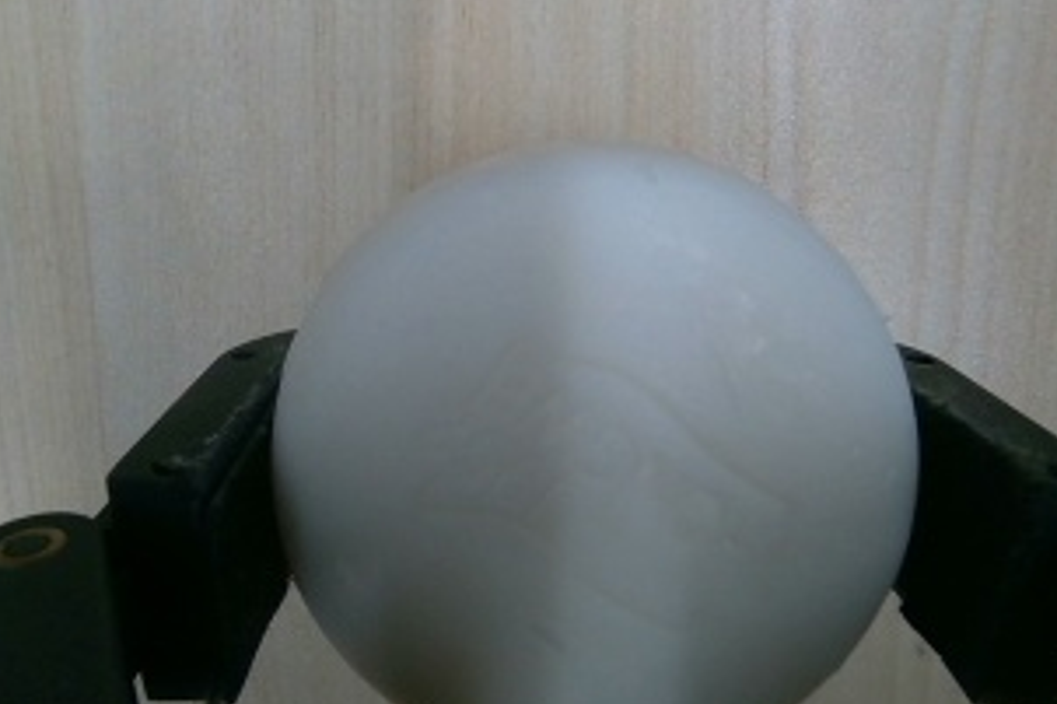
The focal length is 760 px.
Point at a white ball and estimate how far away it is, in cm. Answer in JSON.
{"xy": [593, 446], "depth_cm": 6.5}
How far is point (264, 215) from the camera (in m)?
0.117
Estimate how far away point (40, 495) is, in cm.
12.5
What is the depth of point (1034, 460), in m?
0.068
